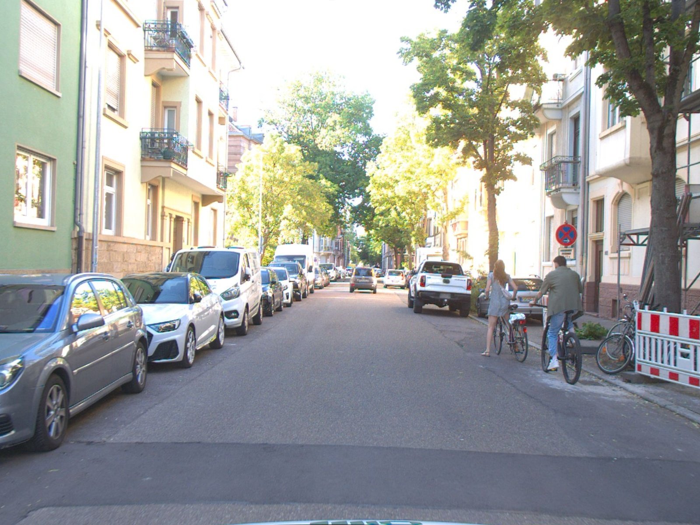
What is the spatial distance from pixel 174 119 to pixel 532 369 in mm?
17266

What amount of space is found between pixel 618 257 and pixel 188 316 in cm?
1544

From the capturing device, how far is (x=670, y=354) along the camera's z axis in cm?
1015

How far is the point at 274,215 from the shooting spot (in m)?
53.2

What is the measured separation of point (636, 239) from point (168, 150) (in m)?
15.4

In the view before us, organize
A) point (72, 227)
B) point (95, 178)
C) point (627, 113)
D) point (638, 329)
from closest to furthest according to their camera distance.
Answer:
1. point (638, 329)
2. point (627, 113)
3. point (72, 227)
4. point (95, 178)

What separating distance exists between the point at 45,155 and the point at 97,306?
9.64 metres

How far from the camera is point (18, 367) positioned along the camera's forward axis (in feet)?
17.8

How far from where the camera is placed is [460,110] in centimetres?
2872

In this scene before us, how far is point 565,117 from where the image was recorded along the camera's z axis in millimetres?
27854

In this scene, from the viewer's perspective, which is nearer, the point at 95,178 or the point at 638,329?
the point at 638,329

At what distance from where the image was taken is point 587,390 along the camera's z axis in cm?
981

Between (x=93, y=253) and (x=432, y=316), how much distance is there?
35.0 ft

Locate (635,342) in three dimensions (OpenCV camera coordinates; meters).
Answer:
(4.53, 1.22, 11.38)

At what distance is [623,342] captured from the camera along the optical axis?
37.8ft

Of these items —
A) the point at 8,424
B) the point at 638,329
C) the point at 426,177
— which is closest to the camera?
the point at 8,424

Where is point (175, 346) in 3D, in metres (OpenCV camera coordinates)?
(-2.57, 1.17, 10.34)

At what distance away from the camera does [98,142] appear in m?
18.1

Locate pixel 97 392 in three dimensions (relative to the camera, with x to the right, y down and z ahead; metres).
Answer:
(-2.52, 1.24, 7.01)

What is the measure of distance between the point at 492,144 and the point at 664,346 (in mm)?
18337

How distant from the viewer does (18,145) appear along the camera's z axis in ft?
47.1

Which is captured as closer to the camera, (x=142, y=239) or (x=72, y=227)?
(x=72, y=227)

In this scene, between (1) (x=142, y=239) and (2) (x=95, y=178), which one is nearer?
(2) (x=95, y=178)
